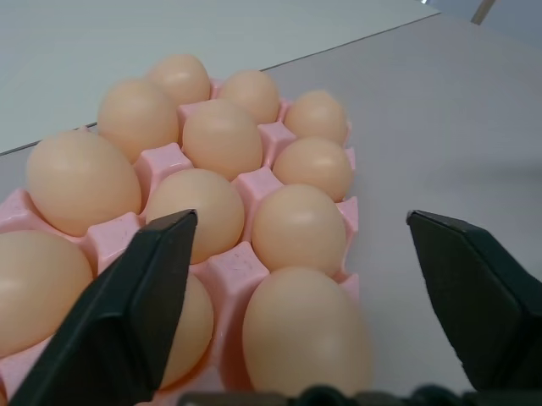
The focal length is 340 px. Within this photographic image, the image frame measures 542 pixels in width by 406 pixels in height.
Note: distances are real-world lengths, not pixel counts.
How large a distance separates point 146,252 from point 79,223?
0.213 feet

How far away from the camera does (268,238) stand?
0.407 ft

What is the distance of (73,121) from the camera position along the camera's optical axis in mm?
207

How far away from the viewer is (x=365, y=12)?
1.609 ft

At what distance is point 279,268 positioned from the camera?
0.409ft

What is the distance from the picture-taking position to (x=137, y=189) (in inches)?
5.39

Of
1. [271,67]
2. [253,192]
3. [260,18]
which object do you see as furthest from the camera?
[260,18]

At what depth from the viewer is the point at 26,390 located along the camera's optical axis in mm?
49

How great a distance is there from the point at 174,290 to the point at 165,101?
4.42 inches

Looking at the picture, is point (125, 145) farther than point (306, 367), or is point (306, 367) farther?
point (125, 145)

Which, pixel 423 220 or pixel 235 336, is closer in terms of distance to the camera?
pixel 423 220

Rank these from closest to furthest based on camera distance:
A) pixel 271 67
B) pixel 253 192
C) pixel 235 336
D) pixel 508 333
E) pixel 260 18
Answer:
pixel 508 333
pixel 235 336
pixel 253 192
pixel 271 67
pixel 260 18

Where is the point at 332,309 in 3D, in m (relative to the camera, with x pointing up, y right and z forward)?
(-0.032, 0.019, 0.102)

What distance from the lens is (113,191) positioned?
12.7 cm

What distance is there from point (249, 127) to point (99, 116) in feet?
0.23

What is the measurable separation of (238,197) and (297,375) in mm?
70

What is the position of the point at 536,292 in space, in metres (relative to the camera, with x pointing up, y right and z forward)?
(-0.017, 0.050, 0.062)

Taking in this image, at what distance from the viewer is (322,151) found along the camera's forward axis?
15.7 centimetres

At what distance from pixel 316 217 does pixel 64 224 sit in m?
0.09

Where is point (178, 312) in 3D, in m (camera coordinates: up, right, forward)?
(-0.028, -0.024, 0.085)

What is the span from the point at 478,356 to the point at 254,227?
81 millimetres

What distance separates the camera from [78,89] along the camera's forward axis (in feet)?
0.75

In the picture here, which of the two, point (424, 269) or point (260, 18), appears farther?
point (260, 18)
